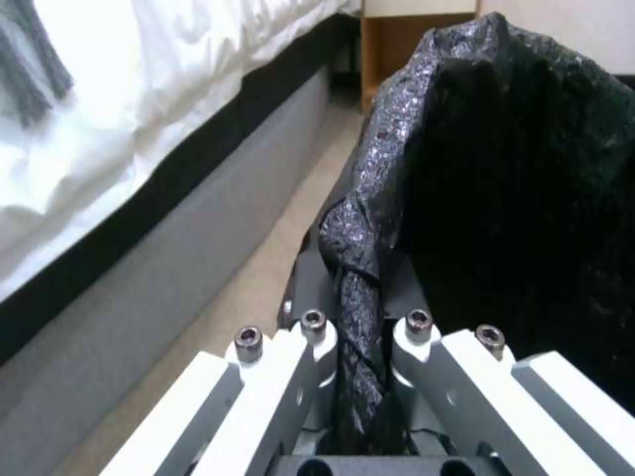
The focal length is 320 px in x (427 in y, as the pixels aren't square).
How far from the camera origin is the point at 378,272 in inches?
4.03

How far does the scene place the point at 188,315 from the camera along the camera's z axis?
637 mm

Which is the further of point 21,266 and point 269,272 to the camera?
point 269,272

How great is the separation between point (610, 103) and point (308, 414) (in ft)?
0.555

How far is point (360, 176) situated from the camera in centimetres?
11.3

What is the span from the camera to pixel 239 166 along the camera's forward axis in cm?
70.5

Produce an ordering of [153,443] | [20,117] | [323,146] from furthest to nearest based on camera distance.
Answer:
[323,146] > [20,117] > [153,443]

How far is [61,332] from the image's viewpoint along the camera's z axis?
1.444ft

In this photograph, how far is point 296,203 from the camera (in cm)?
92.0

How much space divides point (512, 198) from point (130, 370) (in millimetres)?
595

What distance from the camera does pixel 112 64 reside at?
364mm

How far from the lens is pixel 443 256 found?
186 millimetres

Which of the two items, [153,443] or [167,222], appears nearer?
[153,443]

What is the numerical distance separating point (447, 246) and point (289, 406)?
13.5 centimetres

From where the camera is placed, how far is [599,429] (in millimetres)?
62

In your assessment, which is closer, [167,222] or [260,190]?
[167,222]

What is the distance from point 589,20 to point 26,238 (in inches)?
66.06

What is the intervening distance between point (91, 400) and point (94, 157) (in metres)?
0.314

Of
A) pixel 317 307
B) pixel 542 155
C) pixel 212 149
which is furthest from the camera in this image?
pixel 212 149

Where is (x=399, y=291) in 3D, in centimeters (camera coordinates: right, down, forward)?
(2.7, 1.3, 10.8)

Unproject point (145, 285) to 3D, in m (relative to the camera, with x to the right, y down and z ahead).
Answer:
(-0.290, 0.056, 0.540)

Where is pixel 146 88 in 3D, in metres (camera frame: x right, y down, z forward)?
(-0.223, -0.149, 0.418)

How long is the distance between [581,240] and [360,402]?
16.3 centimetres
